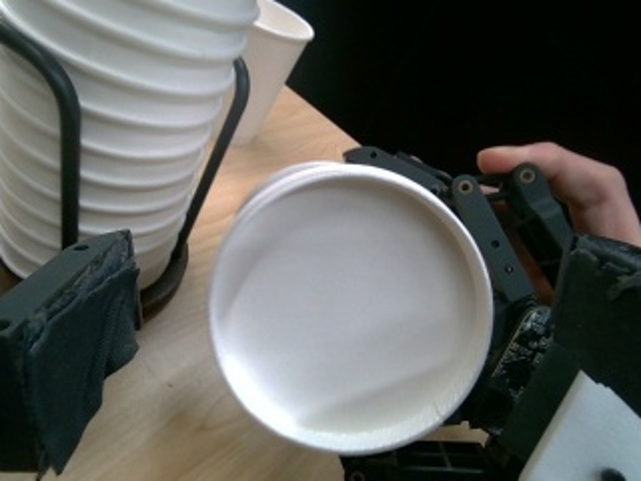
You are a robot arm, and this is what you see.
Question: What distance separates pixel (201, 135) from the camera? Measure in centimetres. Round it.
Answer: Around 18 cm

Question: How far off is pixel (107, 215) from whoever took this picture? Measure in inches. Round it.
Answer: Around 7 in

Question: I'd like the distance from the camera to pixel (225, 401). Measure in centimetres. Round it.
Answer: Around 21 cm

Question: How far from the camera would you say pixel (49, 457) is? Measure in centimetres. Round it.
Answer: Around 6 cm

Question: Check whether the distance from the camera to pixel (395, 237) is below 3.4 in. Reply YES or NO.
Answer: NO

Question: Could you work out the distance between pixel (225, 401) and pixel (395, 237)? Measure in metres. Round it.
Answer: Around 0.14 m

